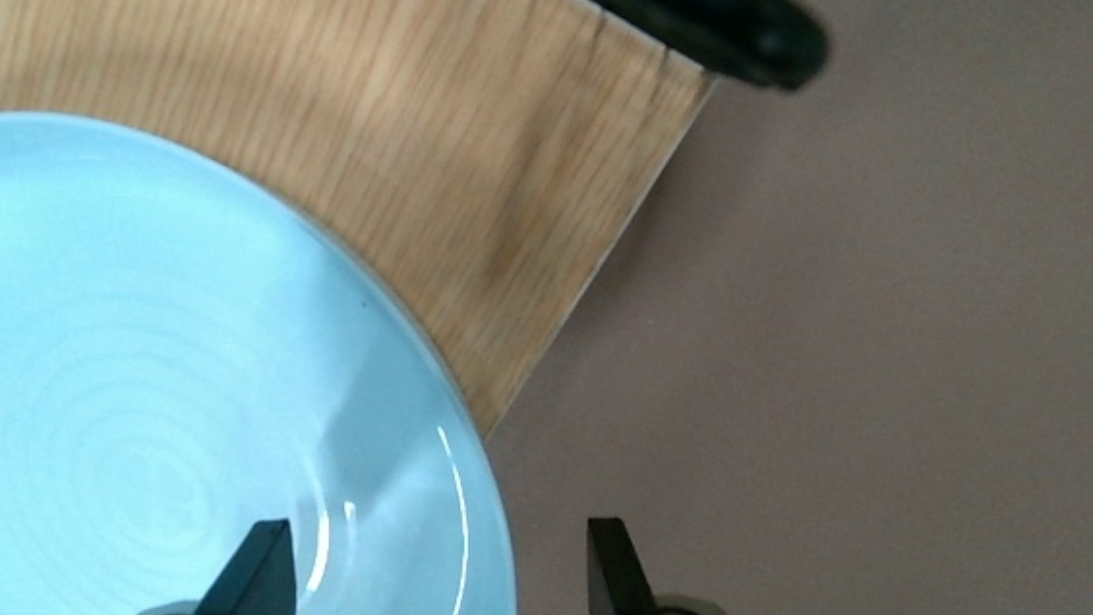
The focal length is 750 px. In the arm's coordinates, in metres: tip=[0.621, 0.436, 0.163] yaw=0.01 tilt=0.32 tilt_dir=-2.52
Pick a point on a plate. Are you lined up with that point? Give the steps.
Plate: at (128, 362)
Where the gripper would land: (439, 550)
Gap right in the picture ~ -0.072 m
Gap up in the picture ~ 0.039 m
Picture right, in the arm's axes = (cos(yaw), sin(yaw)) = (cos(0.01), sin(0.01)) = (1.000, 0.010)
Picture up, in the arm's axes = (-sin(yaw), cos(yaw)) = (-0.010, 1.000)
Move = gap right * picture right + gap up * picture up = -0.072 * (1.000, 0.010) + 0.039 * (-0.010, 1.000) = (-0.072, 0.038) m
Target = tip + move = (0.621, 0.436) + (-0.072, 0.038) = (0.549, 0.474) m
Distance to move = sqrt((-0.072)**2 + 0.038**2) = 0.081 m
Lined up (within 0.02 m)? 0.081 >= 0.02, so no
